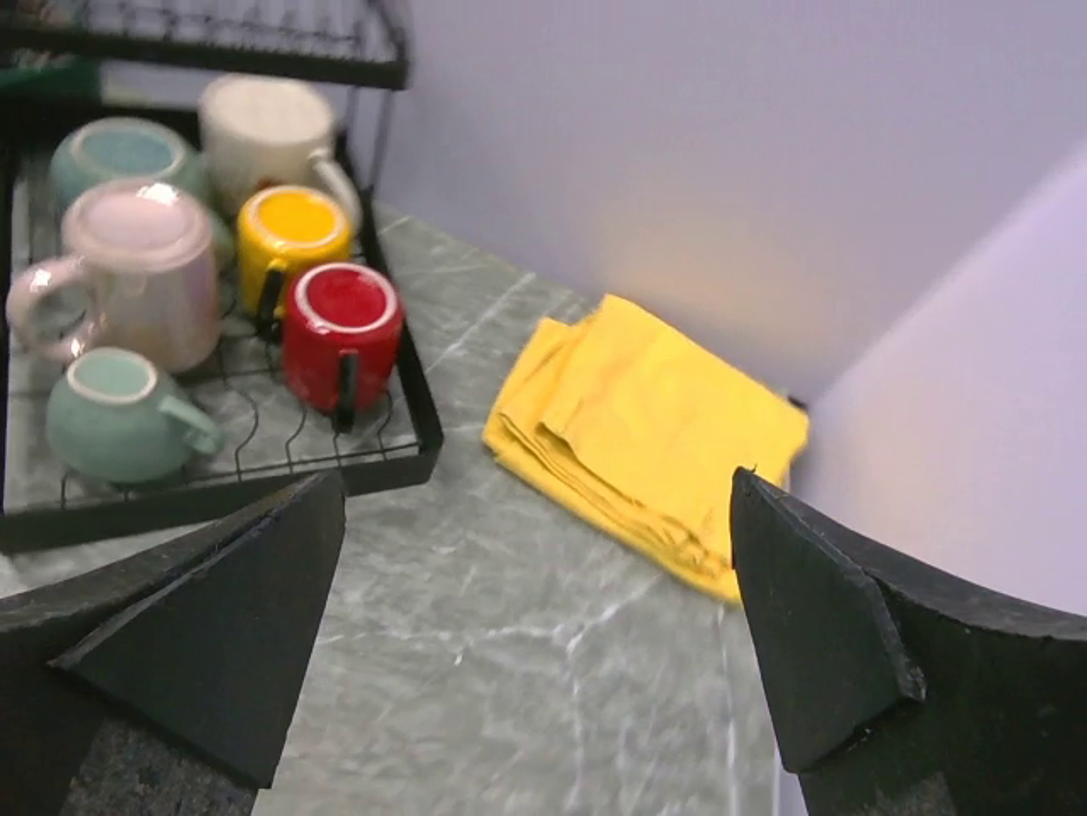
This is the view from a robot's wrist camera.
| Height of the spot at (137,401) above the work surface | 8.6 centimetres |
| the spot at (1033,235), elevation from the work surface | 28.6 centimetres |
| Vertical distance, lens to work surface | 49.1 centimetres |
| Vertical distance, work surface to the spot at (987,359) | 22.2 centimetres |
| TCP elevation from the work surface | 36.5 centimetres |
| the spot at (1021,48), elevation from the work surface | 37.9 centimetres |
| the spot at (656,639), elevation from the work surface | 0.0 centimetres |
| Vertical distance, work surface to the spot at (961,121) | 32.1 centimetres |
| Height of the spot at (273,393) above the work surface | 0.0 centimetres |
